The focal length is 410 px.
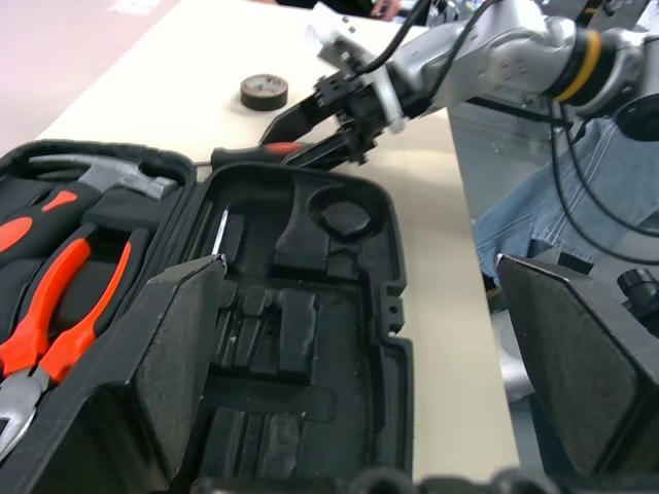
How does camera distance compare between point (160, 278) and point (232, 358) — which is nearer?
point (160, 278)

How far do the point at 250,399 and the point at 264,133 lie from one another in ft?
0.794

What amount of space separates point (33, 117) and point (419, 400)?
40.1 cm

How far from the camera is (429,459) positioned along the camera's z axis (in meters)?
0.211

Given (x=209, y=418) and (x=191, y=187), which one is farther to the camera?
(x=191, y=187)

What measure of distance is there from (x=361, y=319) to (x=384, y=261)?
4.2 cm

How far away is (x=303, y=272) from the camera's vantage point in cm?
26.7

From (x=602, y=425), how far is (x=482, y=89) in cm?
29.7

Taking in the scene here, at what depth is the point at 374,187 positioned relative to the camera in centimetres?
31.4

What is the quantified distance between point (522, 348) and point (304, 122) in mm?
301

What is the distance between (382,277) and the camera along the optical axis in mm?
260

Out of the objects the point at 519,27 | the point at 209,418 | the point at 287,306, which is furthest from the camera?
the point at 519,27

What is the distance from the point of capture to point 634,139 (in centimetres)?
31.1

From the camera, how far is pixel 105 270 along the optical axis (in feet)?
0.804

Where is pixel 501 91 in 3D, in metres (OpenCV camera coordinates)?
(0.133, -0.122, 0.313)

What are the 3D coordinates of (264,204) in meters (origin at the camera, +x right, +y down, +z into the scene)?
(-0.049, -0.033, 0.308)

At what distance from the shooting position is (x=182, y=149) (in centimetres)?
35.5

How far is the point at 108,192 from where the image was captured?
28.5 centimetres

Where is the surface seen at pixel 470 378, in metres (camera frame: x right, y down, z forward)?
(0.085, 0.079, 0.245)

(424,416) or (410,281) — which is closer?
(424,416)

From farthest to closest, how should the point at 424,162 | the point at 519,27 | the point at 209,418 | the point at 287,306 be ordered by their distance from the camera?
the point at 424,162
the point at 519,27
the point at 287,306
the point at 209,418

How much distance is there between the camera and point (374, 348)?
0.752 ft

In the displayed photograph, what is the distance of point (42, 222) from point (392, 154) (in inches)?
11.54
